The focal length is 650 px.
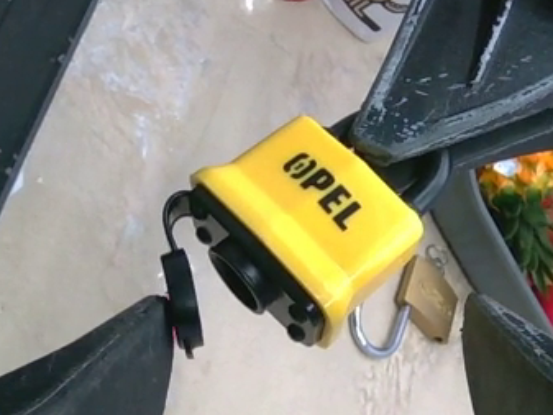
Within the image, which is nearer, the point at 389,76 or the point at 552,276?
the point at 389,76

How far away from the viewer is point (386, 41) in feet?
2.05

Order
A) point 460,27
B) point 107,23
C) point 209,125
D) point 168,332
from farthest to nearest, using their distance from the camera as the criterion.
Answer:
point 209,125, point 107,23, point 460,27, point 168,332

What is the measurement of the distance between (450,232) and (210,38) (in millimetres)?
283

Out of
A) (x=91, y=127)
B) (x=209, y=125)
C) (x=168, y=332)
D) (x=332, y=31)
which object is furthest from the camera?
(x=332, y=31)

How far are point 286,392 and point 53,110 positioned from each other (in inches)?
9.00

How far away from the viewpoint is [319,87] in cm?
53.8

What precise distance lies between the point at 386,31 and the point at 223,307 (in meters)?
0.31

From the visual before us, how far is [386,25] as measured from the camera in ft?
1.88

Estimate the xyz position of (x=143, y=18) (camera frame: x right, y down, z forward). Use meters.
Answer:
(-0.086, -0.122, 0.431)

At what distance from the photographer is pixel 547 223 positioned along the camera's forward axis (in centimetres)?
60.0

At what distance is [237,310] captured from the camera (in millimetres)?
419

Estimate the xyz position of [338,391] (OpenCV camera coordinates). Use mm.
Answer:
(46, 134, 463)

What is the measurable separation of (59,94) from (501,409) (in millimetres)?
325

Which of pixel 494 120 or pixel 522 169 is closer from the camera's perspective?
pixel 494 120

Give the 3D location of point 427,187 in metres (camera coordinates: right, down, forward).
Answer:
(0.041, -0.005, 0.172)

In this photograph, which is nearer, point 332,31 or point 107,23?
point 107,23

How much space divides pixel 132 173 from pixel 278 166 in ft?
0.82

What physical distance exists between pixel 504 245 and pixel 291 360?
0.24 metres

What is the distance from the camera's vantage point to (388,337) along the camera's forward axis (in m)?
0.52

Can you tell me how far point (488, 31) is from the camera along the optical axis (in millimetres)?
168

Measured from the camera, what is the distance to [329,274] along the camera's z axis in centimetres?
14.3

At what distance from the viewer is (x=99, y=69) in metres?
0.40
